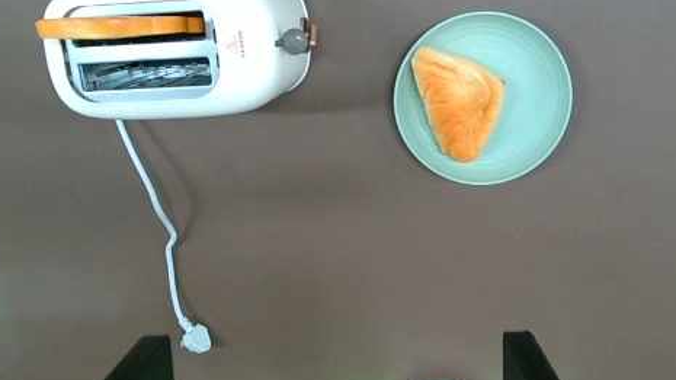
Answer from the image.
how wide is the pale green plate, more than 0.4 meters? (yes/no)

No.

